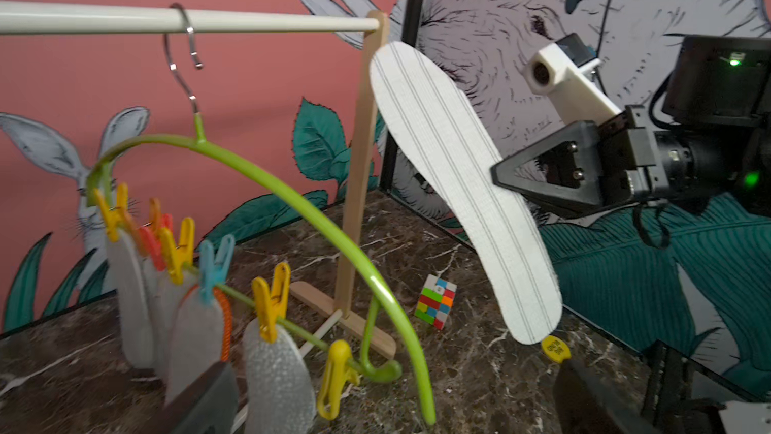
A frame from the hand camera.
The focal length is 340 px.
If this photo were flipped top to bottom, would the felt insole near column 121, row 251 appear to the right or left of the smooth pale insole near column 432, row 122? Answer in JSON. -> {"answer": "left"}
Would sliding the felt insole near column 121, row 251 a little leftward in the image bring it nearer to the smooth pale insole near column 432, row 122? Answer in JSON. -> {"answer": "no"}
